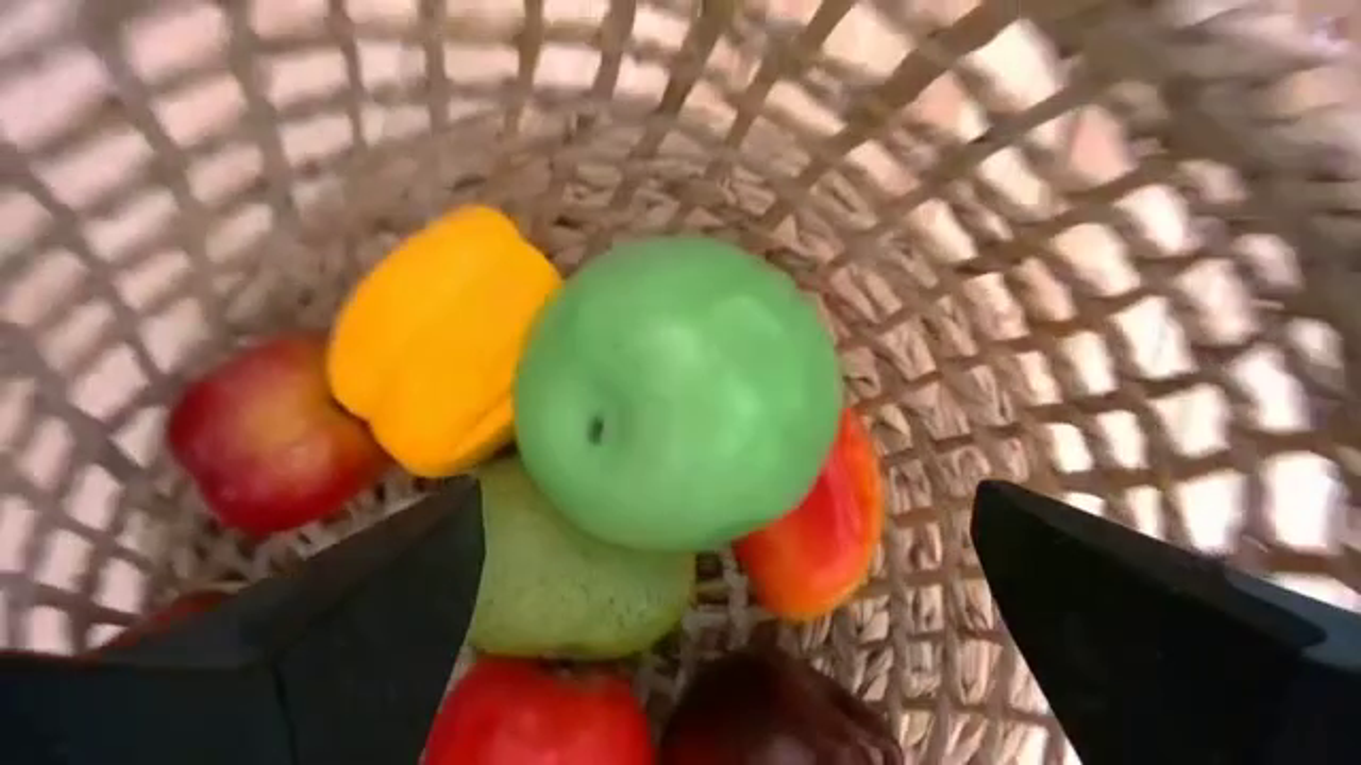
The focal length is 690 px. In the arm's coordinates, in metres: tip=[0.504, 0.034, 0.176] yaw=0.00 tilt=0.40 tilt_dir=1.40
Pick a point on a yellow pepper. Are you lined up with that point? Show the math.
Yellow pepper: pixel (439, 362)
Where the gripper would land: (703, 471)
Offset right in the picture ≈ -0.071 m
Offset up in the picture ≈ 0.027 m
Picture right, in the arm's axes = (cos(yaw), sin(yaw)) = (cos(0.00), sin(0.00)) = (1.000, 0.000)
Picture up, in the arm's axes = (-sin(yaw), cos(yaw)) = (0.000, 1.000)
Move = offset right · picture right + offset up · picture up = -0.071 · (1.000, 0.000) + 0.027 · (0.000, 1.000) = (-0.071, 0.027) m
New position = tip + move = (0.504, 0.034) + (-0.071, 0.027) = (0.433, 0.061) m
Distance to move = √((-0.071)² + 0.027²) = 0.076 m
Lined up (within 0.02 m)? 0.076 ≥ 0.02, so no
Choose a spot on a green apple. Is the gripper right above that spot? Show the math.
Green apple: pixel (677, 389)
Where the gripper would land: (703, 471)
Offset right in the picture ≈ -0.007 m
Offset up in the picture ≈ 0.019 m
Picture right, in the arm's axes = (cos(yaw), sin(yaw)) = (cos(0.00), sin(0.00)) = (1.000, 0.000)
Picture up, in the arm's axes = (-sin(yaw), cos(yaw)) = (0.000, 1.000)
Move = offset right · picture right + offset up · picture up = -0.007 · (1.000, 0.000) + 0.019 · (0.000, 1.000) = (-0.007, 0.019) m
New position = tip + move = (0.504, 0.034) + (-0.007, 0.019) = (0.497, 0.053) m
Distance to move = √((-0.007)² + 0.019²) = 0.02025 m
Lined up (within 0.02 m)? 0.02025 ≥ 0.02, so no
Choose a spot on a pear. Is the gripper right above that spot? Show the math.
Pear: pixel (560, 591)
Where the gripper would land: (703, 471)
Offset right in the picture ≈ -0.037 m
Offset up in the picture ≈ -0.040 m
Picture right, in the arm's axes = (cos(yaw), sin(yaw)) = (cos(0.00), sin(0.00)) = (1.000, 0.000)
Picture up, in the arm's axes = (-sin(yaw), cos(yaw)) = (0.000, 1.000)
Move = offset right · picture right + offset up · picture up = -0.037 · (1.000, 0.000) + (-0.040) · (0.000, 1.000) = (-0.037, -0.040) m
New position = tip + move = (0.504, 0.034) + (-0.037, -0.040) = (0.467, -0.006) m
Distance to move = √((-0.037)² + (-0.040)²) = 0.054 m
Lined up (within 0.02 m)? 0.054 ≥ 0.02, so no
